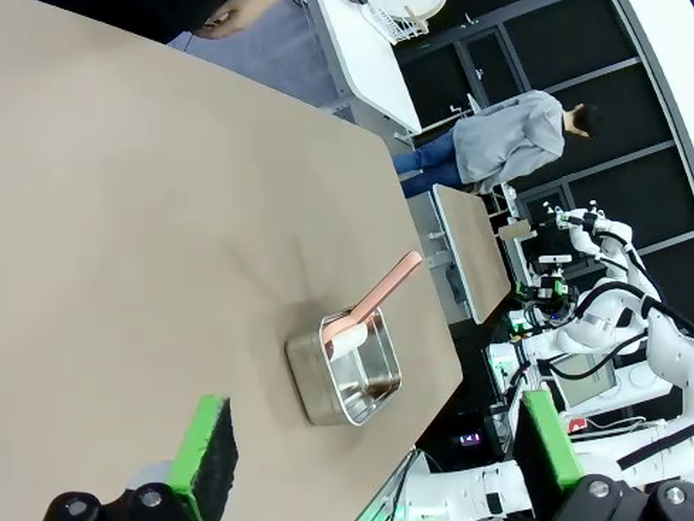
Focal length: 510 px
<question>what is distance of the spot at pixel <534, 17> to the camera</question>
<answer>Roughly 156.1 inches from the viewpoint.</answer>
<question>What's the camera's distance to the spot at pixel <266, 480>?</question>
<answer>That's 18.3 inches.</answer>
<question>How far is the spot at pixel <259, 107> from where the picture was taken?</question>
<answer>Approximately 27.2 inches.</answer>
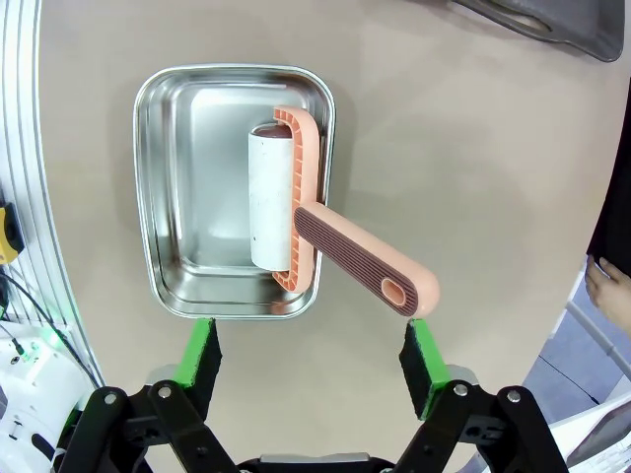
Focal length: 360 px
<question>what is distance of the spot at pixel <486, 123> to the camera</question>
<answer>Roughly 10.9 inches from the viewpoint.</answer>
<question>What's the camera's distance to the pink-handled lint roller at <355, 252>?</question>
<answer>That's 7.2 inches.</answer>
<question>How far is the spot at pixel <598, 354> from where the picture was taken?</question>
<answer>Approximately 61.2 inches.</answer>
